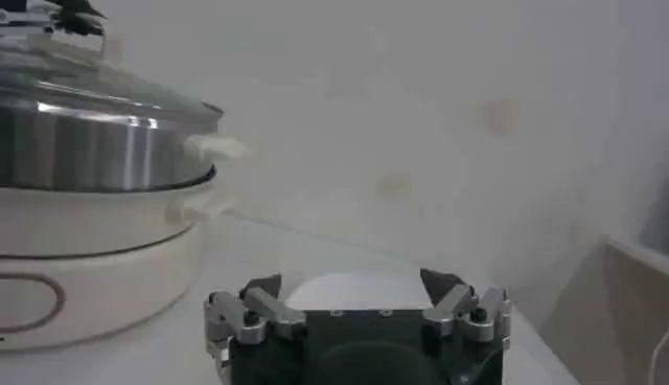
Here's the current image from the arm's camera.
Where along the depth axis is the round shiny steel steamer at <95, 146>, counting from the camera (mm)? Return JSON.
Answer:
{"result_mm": 259}
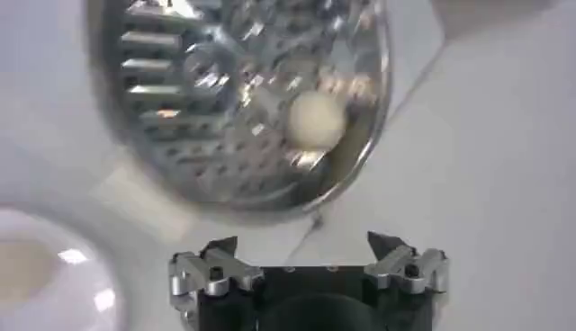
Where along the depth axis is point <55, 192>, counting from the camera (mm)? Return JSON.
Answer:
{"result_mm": 358}
